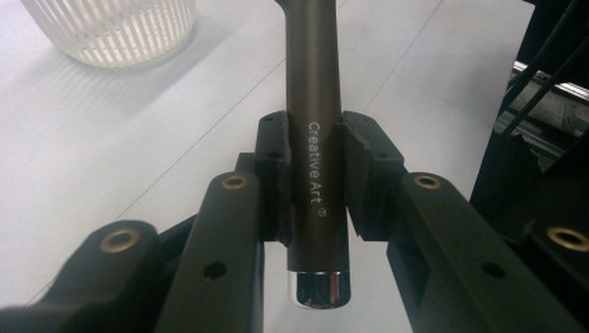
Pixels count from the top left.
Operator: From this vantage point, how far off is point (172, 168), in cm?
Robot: The z-distance from the camera to point (172, 168) is 21.8 centimeters.
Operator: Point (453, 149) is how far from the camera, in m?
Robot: The camera sees point (453, 149) at a depth of 0.262 meters.
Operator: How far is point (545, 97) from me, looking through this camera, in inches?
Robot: The estimated depth of point (545, 97) from the camera is 53.2 inches.
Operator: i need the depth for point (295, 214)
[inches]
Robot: The estimated depth of point (295, 214) from the camera is 3.9 inches.
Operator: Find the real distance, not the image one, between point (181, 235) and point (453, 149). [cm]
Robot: A string stretched from point (181, 235) to point (453, 149) would measure 25.4 centimeters.
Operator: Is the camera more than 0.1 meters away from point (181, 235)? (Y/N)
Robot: N
